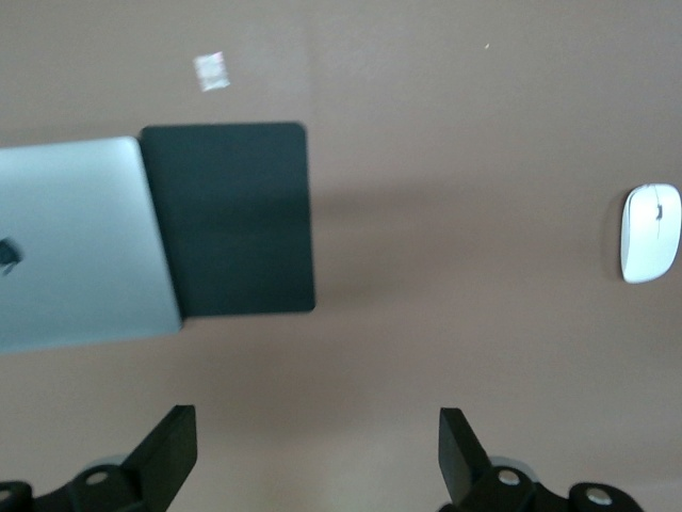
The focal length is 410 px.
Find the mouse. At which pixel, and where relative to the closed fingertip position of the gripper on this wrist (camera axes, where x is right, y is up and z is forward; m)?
(650, 233), offset (0.352, 0.093, 0.292)

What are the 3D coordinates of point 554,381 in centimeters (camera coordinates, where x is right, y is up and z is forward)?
(27.2, -15.6, 53.0)

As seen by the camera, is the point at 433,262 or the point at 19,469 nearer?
the point at 433,262

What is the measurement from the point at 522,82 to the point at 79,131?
1.435 ft

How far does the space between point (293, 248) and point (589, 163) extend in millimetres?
332

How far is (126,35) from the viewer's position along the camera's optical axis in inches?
14.63

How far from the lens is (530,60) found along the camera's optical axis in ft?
1.325

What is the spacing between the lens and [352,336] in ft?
1.598

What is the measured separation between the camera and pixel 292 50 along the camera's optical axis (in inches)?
15.19

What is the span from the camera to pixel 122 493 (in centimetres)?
9.9

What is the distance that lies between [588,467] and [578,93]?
50.5 centimetres

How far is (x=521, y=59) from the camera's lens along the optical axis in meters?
0.403

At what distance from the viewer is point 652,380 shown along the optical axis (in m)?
0.541

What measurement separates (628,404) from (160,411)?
609mm

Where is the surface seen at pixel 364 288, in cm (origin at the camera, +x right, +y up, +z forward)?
(2.3, -3.1, 46.8)

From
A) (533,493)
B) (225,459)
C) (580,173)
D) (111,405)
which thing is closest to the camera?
(533,493)

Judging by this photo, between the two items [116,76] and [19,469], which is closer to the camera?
[116,76]

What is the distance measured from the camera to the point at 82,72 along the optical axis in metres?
0.378
